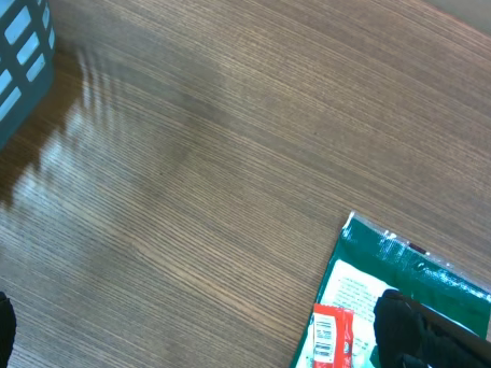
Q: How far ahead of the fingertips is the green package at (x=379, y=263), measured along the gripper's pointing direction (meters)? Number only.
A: 0.165
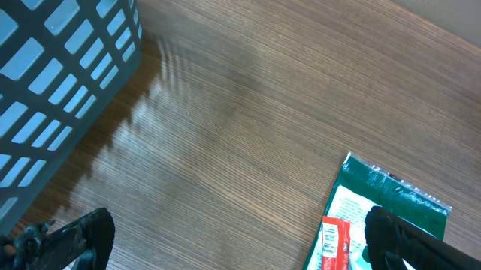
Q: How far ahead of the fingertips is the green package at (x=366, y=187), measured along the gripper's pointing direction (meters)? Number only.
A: 0.165
